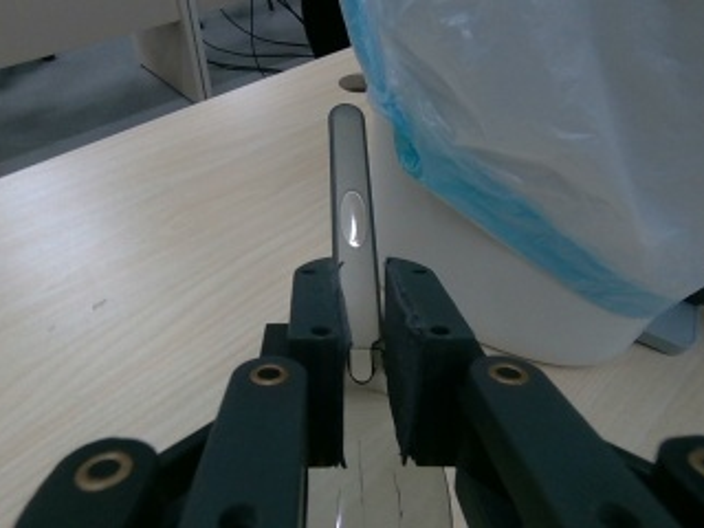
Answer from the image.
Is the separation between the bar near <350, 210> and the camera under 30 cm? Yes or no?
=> yes
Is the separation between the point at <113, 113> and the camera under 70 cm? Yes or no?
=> no
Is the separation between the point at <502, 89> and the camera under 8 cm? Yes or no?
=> no
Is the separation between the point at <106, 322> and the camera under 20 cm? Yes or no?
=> no
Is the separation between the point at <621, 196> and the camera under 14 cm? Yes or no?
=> no
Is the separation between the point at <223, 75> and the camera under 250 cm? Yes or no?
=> yes
